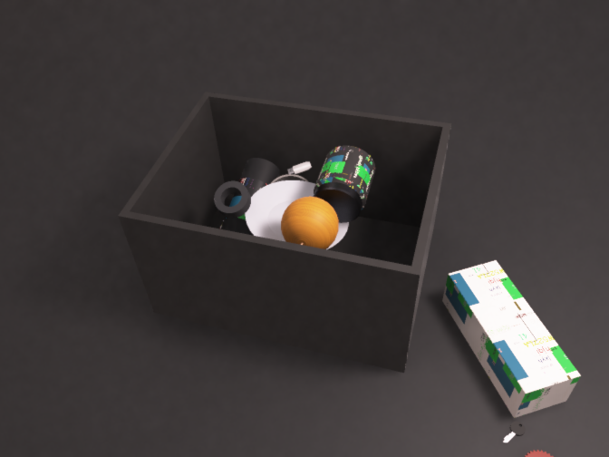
**How far is the jar at [345, 181] located from the box at [508, 339], in centimeters? A rough figure will do. Say it as you would aloud.**
thirty-one centimetres

**Give the 3D distance separating the key at [515, 431] and the point at [497, 27]. Report lengths in centimeters. A rough figure will do. Say it as you would aloud.**
one hundred eight centimetres

**What's the distance between the point at [227, 237] and the point at [53, 32], in centimeters? A rough figure will do. Say it as you would aloud.**
one hundred nineteen centimetres

**Which has the larger distance to the camera, the jar at [345, 181] or the point at [389, 257]?**
the point at [389, 257]

**which of the box at [508, 339] and the point at [402, 179] does the camera see from farther away**
the point at [402, 179]

